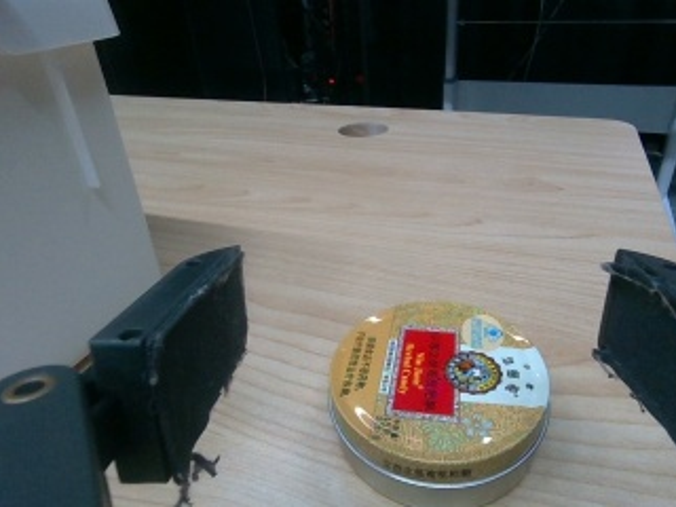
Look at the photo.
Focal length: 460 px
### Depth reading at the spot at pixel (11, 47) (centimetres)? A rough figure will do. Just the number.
15

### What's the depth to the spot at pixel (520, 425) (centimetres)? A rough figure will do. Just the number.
13

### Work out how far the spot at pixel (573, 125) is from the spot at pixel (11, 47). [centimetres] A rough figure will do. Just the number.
44

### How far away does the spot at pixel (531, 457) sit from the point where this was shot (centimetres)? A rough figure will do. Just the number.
13

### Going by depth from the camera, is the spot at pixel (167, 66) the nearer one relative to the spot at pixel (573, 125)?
no

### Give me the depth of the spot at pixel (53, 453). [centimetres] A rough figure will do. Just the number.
5

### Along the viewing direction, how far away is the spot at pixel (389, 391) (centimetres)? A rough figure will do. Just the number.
14

